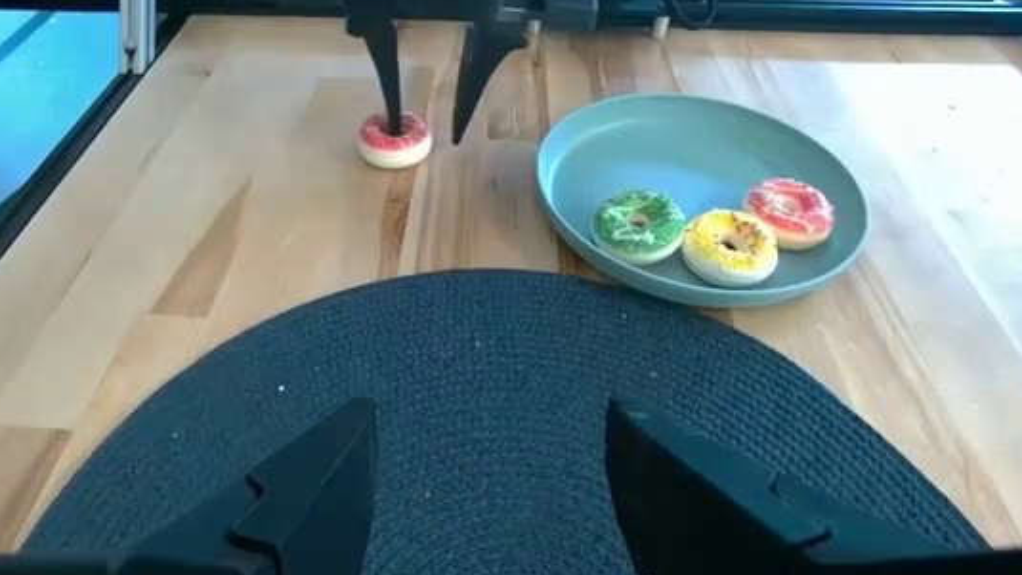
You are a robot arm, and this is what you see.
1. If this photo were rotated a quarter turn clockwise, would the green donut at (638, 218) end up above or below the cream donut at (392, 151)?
Below
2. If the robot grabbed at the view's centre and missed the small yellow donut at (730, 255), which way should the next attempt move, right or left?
Right
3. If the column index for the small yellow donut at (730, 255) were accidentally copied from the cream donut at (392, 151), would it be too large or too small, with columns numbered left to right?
Too small
